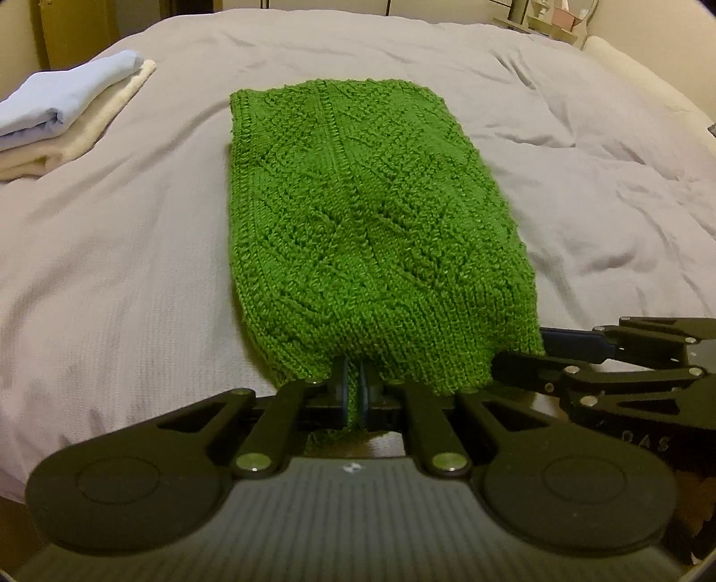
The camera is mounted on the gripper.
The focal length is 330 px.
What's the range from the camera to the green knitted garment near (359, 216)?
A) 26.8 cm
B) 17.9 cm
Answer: B) 17.9 cm
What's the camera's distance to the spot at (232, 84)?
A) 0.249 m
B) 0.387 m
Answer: B) 0.387 m
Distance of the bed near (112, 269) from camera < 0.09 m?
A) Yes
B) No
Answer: B) No
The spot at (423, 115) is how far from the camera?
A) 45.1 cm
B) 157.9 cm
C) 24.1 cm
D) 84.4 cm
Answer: C) 24.1 cm
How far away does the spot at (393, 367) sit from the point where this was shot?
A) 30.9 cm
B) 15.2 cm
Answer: B) 15.2 cm
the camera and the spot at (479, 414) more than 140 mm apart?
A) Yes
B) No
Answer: B) No
